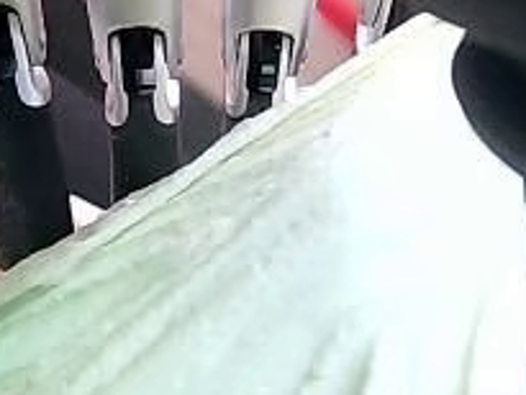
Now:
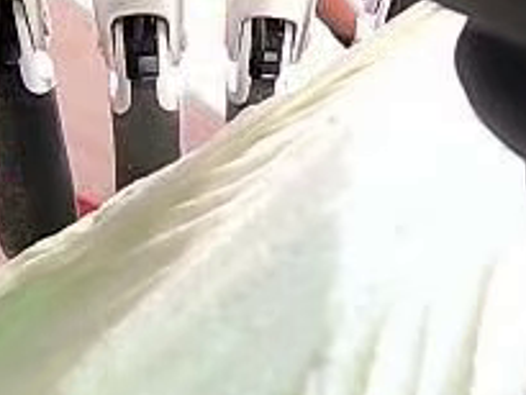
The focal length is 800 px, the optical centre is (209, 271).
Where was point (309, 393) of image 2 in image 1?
moved
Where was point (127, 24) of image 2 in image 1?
on the gripper
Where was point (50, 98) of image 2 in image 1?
on the gripper
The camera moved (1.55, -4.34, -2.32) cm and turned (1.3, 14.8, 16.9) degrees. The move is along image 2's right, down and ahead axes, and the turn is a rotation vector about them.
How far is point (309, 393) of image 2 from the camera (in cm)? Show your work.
Same point in image 1: it moved, so can't triangulate
Estimated depth ~ 11.6 cm
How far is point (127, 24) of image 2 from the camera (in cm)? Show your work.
Same point in image 1: it moves with the camera, so can't triangulate
Estimated depth ~ 15.4 cm
